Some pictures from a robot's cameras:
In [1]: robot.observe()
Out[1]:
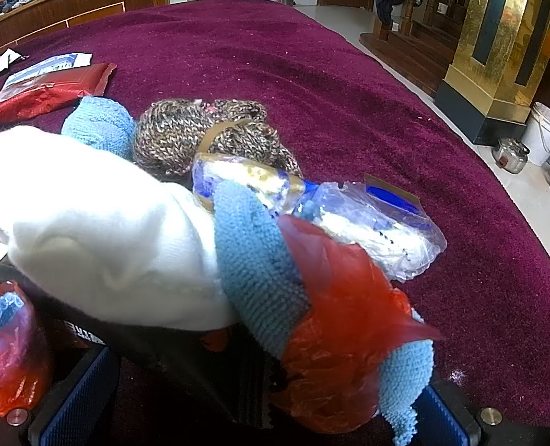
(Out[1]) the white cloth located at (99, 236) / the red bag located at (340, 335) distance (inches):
2.1
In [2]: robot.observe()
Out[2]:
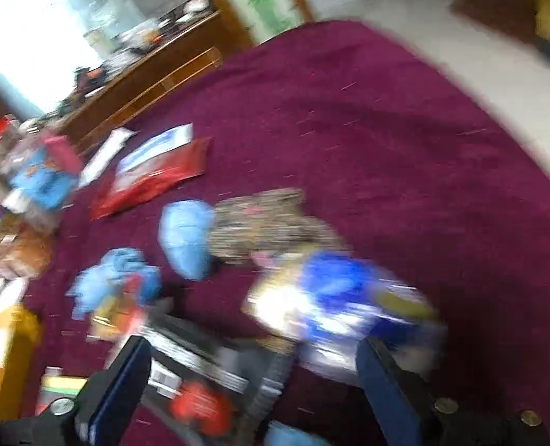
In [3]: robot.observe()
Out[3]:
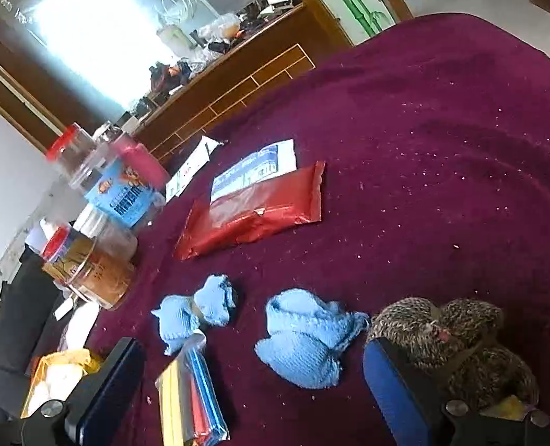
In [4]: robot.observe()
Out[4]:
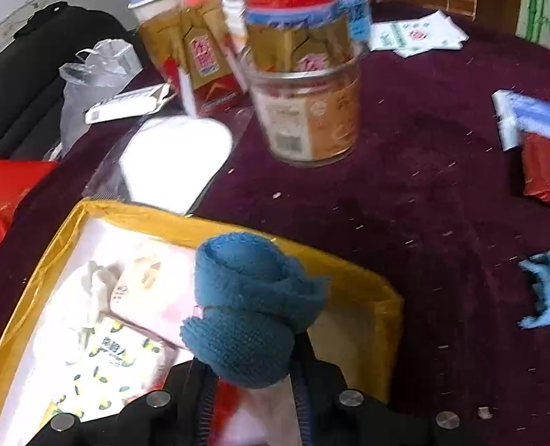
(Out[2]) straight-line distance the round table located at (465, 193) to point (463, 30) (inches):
100.8
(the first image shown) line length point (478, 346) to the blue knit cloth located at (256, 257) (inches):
4.3
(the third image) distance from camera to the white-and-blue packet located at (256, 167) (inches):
14.6
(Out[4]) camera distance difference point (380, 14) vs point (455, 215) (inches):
6.9
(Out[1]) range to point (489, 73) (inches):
54.0
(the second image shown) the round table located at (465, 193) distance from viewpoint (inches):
6.6
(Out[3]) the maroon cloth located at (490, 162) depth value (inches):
7.4
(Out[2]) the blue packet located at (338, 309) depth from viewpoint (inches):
5.2
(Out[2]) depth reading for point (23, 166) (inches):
17.8
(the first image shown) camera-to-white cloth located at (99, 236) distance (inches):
2.2
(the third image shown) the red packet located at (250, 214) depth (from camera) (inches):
11.5
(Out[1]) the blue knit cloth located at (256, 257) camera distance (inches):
2.7
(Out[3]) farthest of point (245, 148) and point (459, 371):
point (245, 148)
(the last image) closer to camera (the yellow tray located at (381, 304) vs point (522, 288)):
yellow tray located at (381, 304)
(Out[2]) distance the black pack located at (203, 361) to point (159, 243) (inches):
6.7
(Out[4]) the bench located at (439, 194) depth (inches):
8.2
